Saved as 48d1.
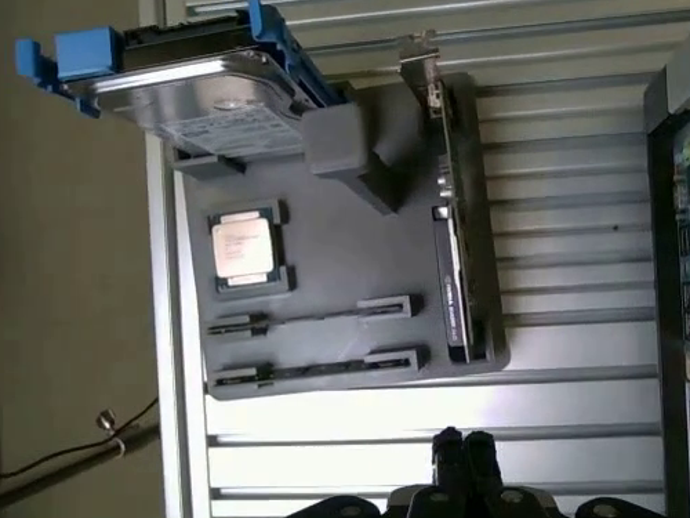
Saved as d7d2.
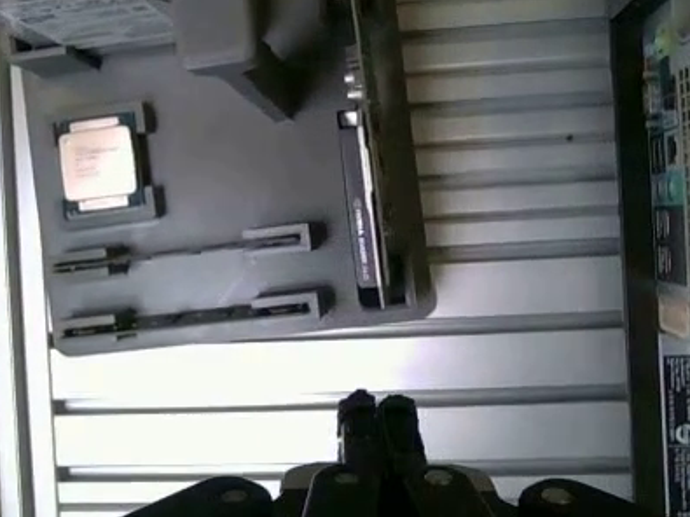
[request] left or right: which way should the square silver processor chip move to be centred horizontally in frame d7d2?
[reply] Right.
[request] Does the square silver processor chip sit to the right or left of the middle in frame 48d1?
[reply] Left.
